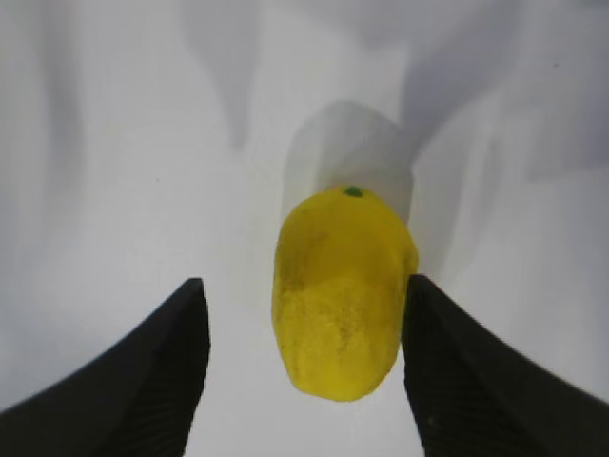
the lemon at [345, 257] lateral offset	1.2 centimeters right.
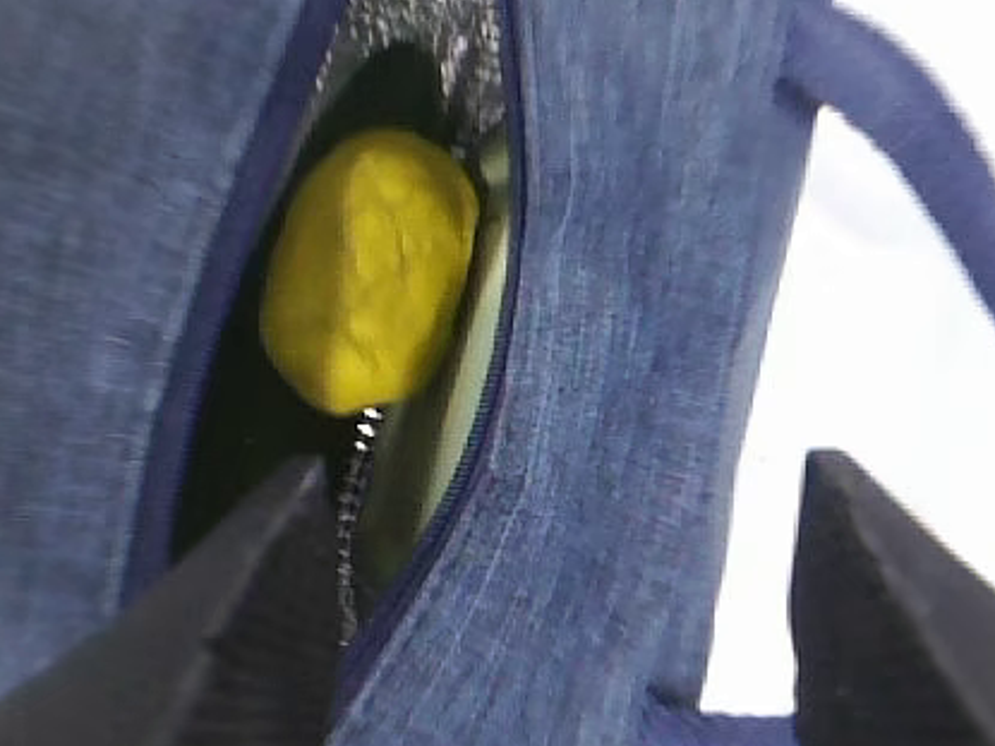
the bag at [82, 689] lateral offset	3.2 centimeters left.
